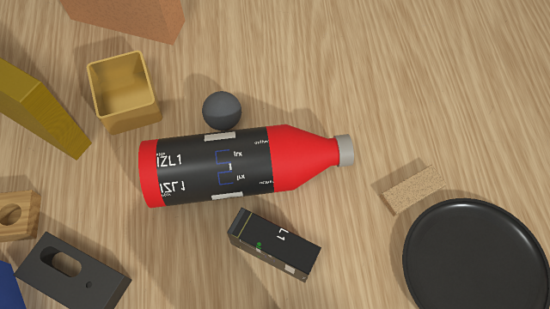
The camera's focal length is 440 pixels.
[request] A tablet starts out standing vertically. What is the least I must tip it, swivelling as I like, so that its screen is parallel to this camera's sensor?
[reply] Around 65 deg
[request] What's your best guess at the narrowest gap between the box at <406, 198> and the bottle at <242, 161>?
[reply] Around 3.9 centimeters
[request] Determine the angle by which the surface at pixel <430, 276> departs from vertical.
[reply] Around 90 deg
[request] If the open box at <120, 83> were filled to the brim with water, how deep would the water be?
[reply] Around 3.2 centimeters
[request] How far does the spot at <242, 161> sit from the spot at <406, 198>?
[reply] Around 16.0 centimeters
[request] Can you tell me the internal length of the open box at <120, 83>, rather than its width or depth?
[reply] Around 6.5 centimeters
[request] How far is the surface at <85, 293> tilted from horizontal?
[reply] Around 0 deg
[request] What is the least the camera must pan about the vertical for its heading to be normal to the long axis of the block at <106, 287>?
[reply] Around 27 deg
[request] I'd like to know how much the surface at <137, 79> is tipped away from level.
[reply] Around 0 deg
